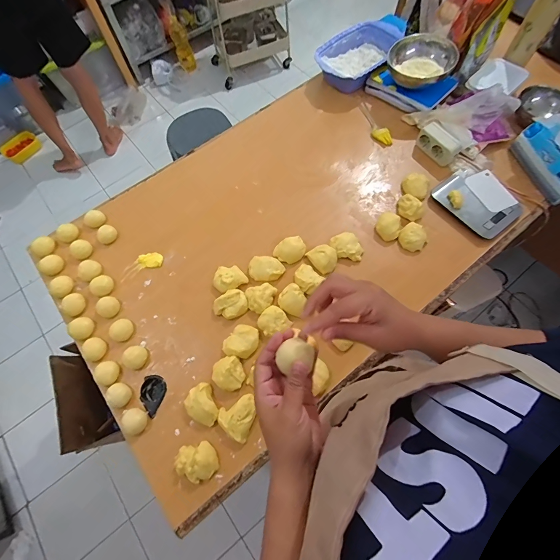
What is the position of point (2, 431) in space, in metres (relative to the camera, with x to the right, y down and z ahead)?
(-1.134, 0.618, 1.260)

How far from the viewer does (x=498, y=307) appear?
1.30m

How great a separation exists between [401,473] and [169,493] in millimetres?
482

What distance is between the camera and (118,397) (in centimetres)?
60.7

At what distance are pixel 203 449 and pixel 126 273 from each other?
42.9cm

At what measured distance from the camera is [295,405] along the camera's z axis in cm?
31.3

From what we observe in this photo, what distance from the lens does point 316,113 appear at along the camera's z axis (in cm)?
90.3

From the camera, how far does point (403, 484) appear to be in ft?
0.76

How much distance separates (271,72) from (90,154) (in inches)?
53.37

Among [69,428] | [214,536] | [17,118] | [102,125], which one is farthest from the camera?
[17,118]

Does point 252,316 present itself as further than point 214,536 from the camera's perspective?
No

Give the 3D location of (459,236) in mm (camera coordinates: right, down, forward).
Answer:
(417, -100, 717)

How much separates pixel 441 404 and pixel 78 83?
208.5 cm

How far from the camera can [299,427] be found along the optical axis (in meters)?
0.31

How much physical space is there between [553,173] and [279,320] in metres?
0.72

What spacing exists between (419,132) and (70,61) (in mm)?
1677

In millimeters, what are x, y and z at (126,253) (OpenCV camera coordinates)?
(-373, -65, 752)

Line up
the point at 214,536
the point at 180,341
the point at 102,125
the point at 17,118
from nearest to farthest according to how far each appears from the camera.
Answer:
the point at 180,341 → the point at 214,536 → the point at 102,125 → the point at 17,118

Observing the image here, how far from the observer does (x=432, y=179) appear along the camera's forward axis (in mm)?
791

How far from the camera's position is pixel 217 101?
204.3 centimetres

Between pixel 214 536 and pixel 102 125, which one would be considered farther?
pixel 102 125

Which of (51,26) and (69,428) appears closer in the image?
(69,428)

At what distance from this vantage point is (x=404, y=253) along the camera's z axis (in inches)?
28.06
